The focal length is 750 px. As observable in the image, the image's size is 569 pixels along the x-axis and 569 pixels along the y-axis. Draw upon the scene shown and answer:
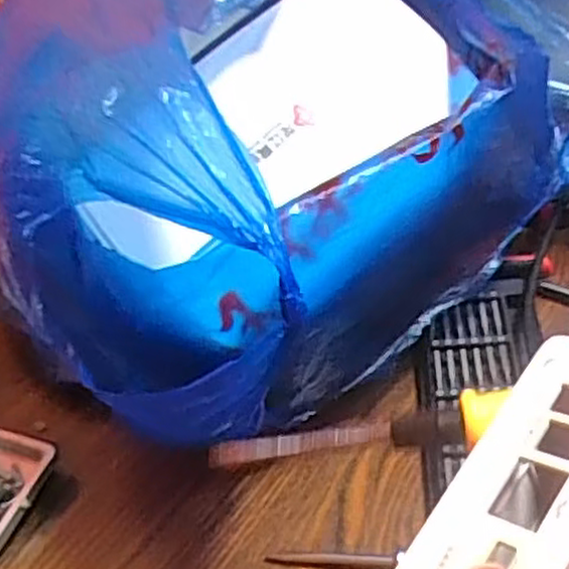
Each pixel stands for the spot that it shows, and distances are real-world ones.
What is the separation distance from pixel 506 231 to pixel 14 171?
237 millimetres

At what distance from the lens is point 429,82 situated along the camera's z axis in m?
0.427

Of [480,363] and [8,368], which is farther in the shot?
[8,368]

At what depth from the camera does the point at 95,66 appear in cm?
29.4

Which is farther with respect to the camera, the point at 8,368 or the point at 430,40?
the point at 8,368

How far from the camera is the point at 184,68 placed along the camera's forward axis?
0.288 metres

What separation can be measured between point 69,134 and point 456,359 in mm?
212

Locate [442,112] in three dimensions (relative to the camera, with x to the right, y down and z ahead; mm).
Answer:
(93, -99, 444)

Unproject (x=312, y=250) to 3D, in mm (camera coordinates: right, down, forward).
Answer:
(12, -13, 307)

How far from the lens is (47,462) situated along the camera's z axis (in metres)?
0.372

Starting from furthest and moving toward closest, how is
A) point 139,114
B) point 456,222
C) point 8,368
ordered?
point 8,368 → point 456,222 → point 139,114

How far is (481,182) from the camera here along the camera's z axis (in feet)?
1.129

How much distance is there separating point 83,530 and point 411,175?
22.2 centimetres

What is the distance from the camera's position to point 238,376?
1.039 feet

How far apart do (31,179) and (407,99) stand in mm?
244

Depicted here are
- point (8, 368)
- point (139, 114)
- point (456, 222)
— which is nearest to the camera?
point (139, 114)

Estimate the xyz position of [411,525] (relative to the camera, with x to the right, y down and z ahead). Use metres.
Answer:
(0.057, 0.107, 0.323)

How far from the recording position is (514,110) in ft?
1.032

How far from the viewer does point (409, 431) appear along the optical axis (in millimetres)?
233

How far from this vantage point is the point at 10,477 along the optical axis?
37.5 centimetres

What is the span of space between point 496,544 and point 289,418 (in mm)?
205

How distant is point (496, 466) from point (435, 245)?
0.671ft

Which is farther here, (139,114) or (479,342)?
(479,342)
